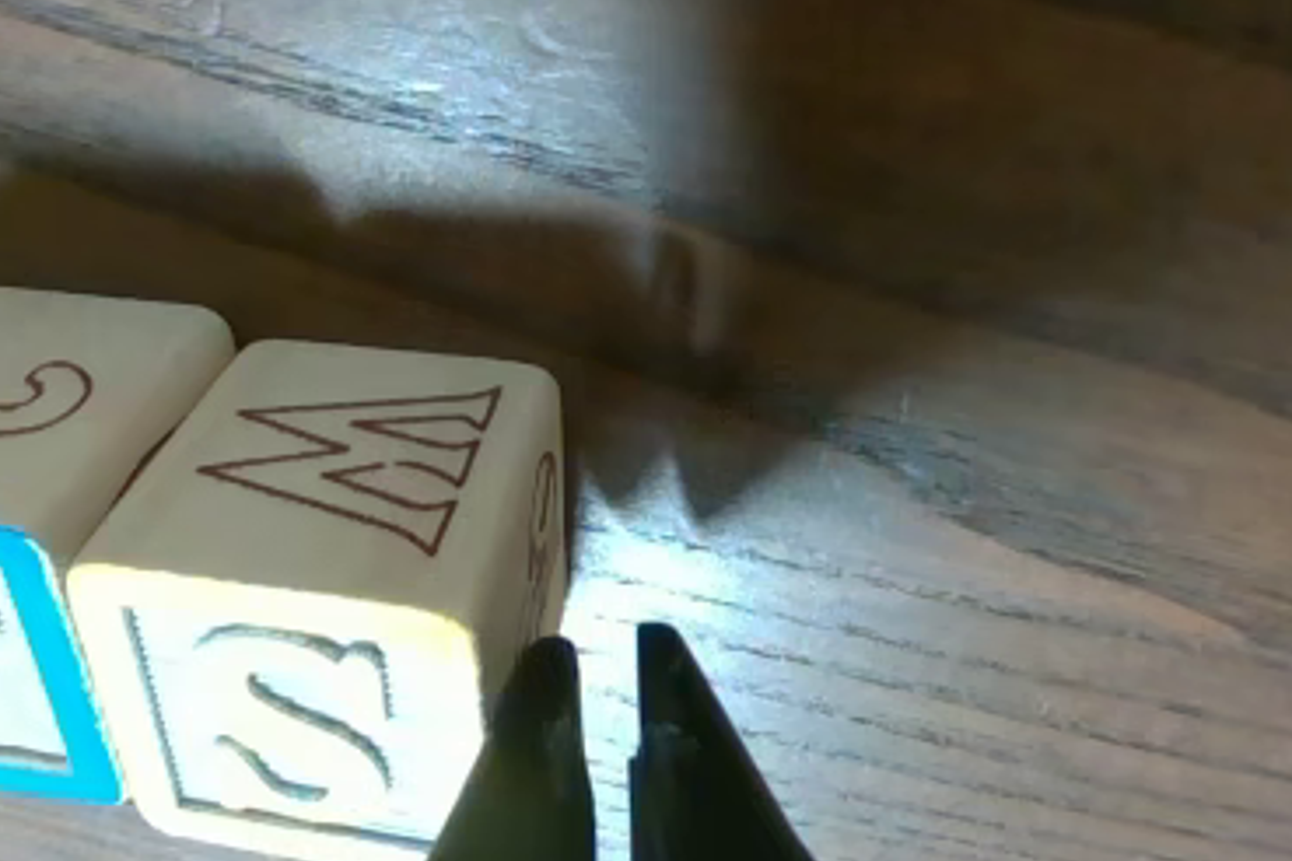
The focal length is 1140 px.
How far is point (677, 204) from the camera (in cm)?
8.9
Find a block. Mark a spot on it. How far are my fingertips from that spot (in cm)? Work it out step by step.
Where the fingertips would meet: pixel (570, 727), depth ≈ 9.5 cm
Block: pixel (323, 561), depth ≈ 8.0 cm
Forward = object depth − fingertip depth = 8.0 − 9.5 = -1.5 cm
Right of the fingertips ≈ -1.7 cm
Down from the fingertips ≈ -1.7 cm
Total distance = √(forward² + right² + down²) = √((-1.5)² + (-1.7)² + (-1.7)²) = 2.8 cm
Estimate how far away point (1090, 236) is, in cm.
8.4
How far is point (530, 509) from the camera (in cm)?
9.2
